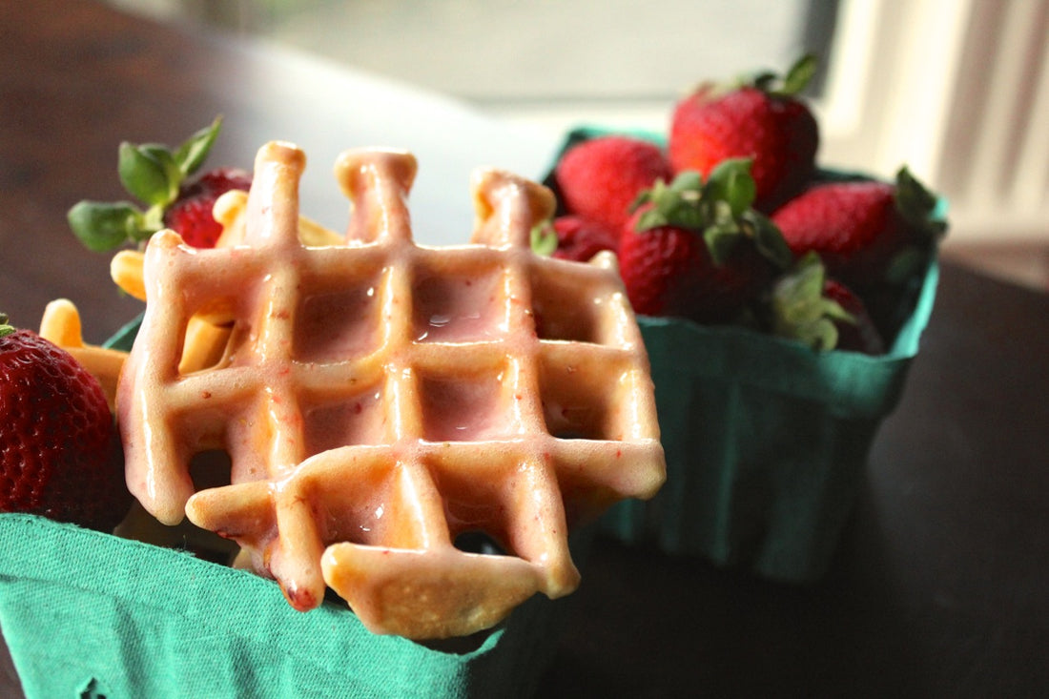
Please check if the waffle at pixel column 395, row 399's width goes beyond 60 mm.
A) No
B) Yes
B) Yes
What's the straight distance from the green berry basket at pixel column 762, row 437 over to the stack of strawberries at pixel column 748, row 220?
A) 53 mm
B) 29 mm
A) 53 mm
Tell me the width of the green berry basket at pixel column 762, row 437 in the real world.
A) 100 mm
B) 60 mm
C) 167 mm
D) 278 mm
A) 100 mm
To grasp the stack of strawberries, what opening width is needed?
A) 200 mm
B) 291 mm
C) 95 mm
D) 138 mm
C) 95 mm
What's the distance to the waffle at pixel column 395, row 399 from the camera position?
A) 651 mm
B) 1365 mm
C) 310 mm
D) 2861 mm
C) 310 mm
